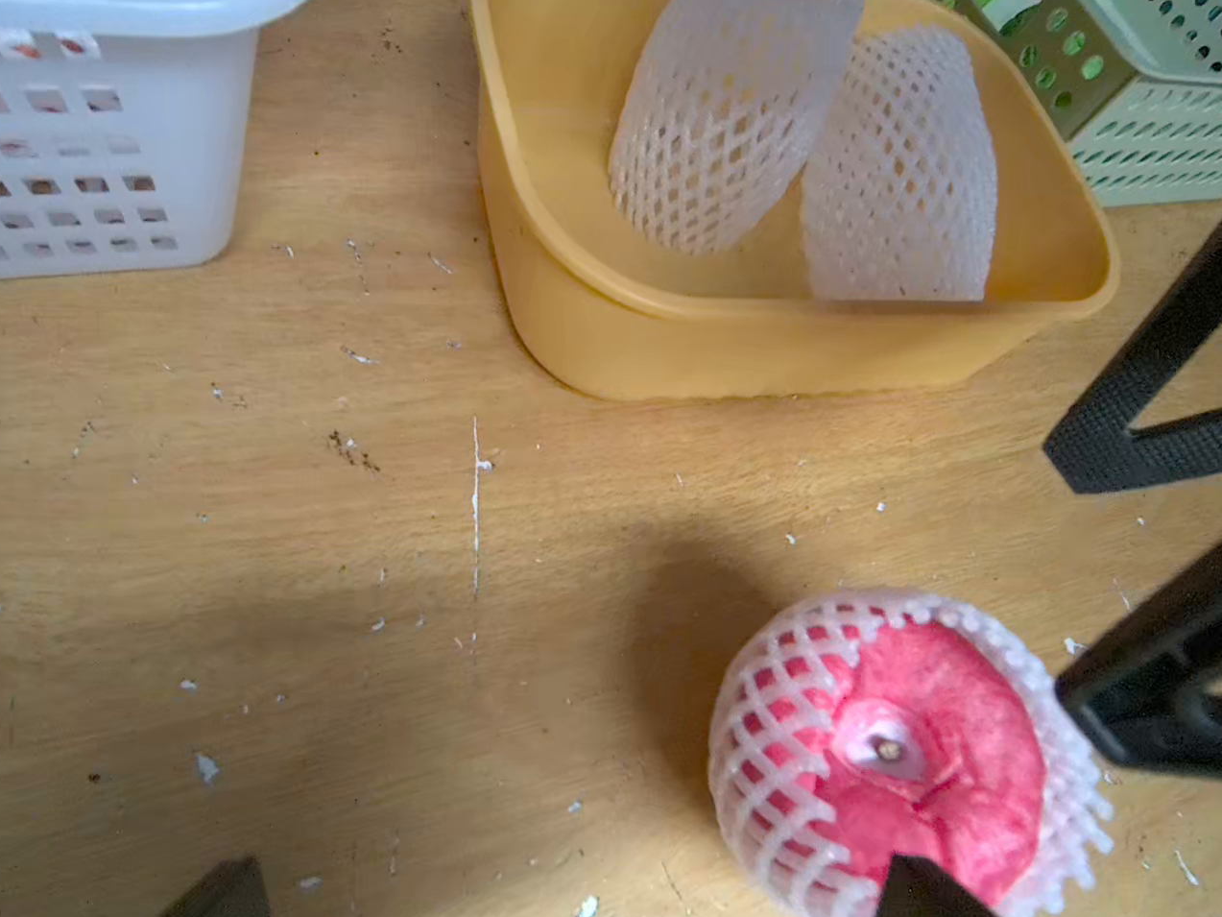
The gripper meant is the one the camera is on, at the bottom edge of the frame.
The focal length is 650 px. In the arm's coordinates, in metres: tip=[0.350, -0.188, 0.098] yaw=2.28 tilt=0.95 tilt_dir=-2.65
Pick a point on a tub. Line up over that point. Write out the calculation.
Tub: pixel (615, 346)
Where the gripper would land: (467, 877)
Error right in the picture ≈ 0.031 m
Error up in the picture ≈ 0.138 m
Picture right, in the arm's axes = (cos(yaw), sin(yaw)) = (cos(2.28), sin(2.28)) = (-0.651, 0.759)
Picture up, in the arm's axes = (-sin(yaw), cos(yaw)) = (-0.759, -0.651)
Move = error right · picture right + error up · picture up = 0.031 · (-0.651, 0.759) + 0.138 · (-0.759, -0.651) = (-0.125, -0.066) m
New position = tip + move = (0.350, -0.188) + (-0.125, -0.066) = (0.225, -0.254) m
Distance to move = √((-0.125)² + (-0.066)²) = 0.141 m
Lined up before moving (within 0.02 m)? 0.141 ≥ 0.02, so no
